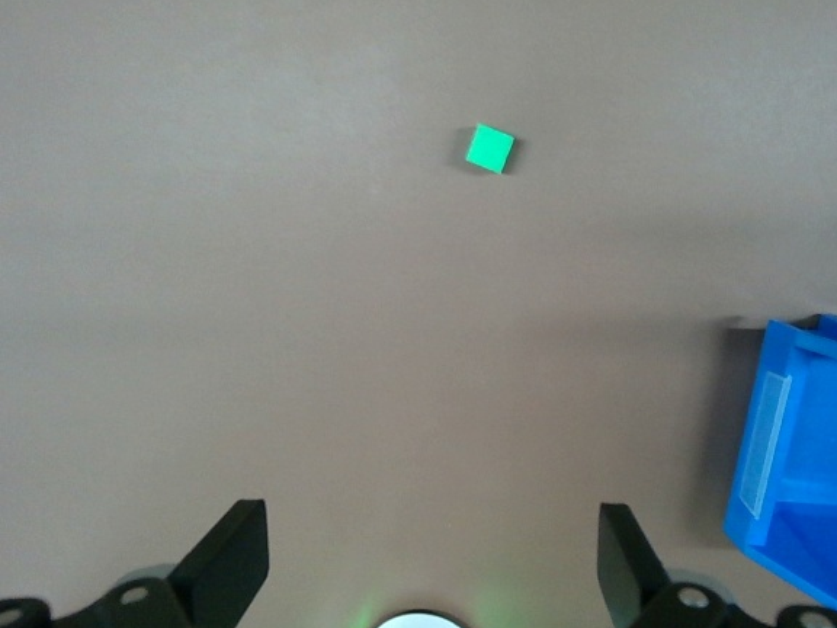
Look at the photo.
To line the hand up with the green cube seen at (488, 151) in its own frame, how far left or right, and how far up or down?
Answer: 2.8 centimetres right, then 19.5 centimetres up
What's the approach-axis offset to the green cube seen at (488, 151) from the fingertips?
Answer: 39.0 centimetres
